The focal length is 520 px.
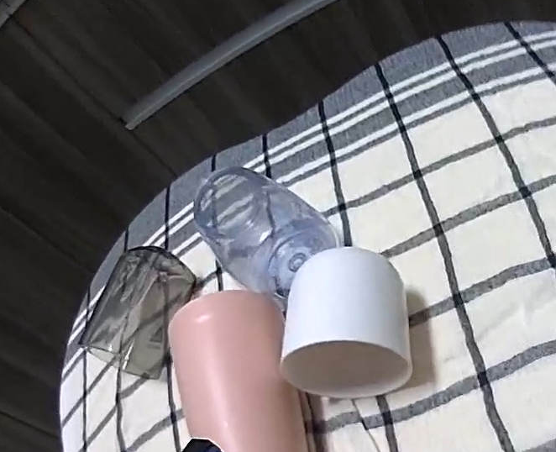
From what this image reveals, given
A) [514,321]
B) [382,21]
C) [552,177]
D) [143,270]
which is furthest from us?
[382,21]

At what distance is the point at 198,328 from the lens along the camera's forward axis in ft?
0.934

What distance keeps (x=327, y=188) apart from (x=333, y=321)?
17.6 cm

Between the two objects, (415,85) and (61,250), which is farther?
(61,250)

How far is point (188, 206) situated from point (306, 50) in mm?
495

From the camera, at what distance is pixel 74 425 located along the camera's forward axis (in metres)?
0.432

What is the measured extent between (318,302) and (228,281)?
0.168 m

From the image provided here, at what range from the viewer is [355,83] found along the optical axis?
46.5cm

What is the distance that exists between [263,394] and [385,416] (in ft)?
0.223

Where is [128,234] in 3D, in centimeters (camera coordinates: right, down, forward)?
(-16.5, 0.6, 55.6)

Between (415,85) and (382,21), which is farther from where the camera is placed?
(382,21)

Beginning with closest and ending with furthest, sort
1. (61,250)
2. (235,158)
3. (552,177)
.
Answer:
1. (552,177)
2. (235,158)
3. (61,250)

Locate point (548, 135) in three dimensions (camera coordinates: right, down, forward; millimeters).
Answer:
(173, -65, 304)

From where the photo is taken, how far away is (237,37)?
2.835ft

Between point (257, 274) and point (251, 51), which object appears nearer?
point (257, 274)

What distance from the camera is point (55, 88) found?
0.902 meters

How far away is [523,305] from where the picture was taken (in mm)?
249

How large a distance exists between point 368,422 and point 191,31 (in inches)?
30.07

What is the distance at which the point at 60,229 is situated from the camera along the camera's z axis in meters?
1.159

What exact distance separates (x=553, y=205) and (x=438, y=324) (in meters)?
0.099

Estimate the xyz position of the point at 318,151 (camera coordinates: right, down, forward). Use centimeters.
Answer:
(3.3, -6.2, 43.2)

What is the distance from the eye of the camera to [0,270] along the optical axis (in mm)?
1020

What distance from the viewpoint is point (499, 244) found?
280 mm
